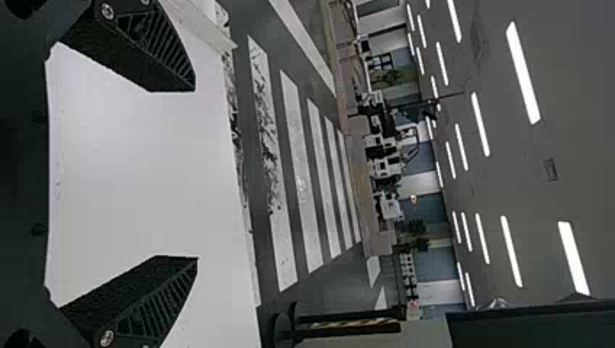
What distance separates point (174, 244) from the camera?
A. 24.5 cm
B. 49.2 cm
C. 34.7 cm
B.
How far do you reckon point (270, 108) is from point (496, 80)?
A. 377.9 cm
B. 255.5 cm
A.
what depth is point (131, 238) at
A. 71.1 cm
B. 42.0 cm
B.
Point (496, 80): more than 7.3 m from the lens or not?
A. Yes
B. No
B.
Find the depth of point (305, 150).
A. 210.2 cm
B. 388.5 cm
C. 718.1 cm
B.
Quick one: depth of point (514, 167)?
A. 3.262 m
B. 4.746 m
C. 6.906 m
B.
